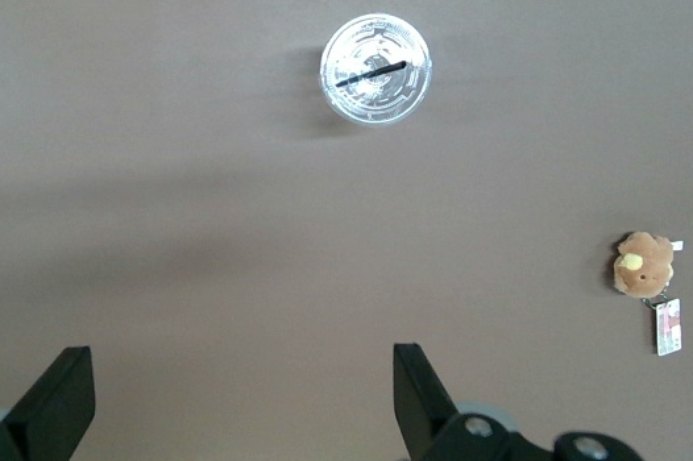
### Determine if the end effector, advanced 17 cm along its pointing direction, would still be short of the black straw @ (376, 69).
yes

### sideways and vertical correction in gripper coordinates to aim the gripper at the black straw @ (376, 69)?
right 10.1 cm; up 11.3 cm

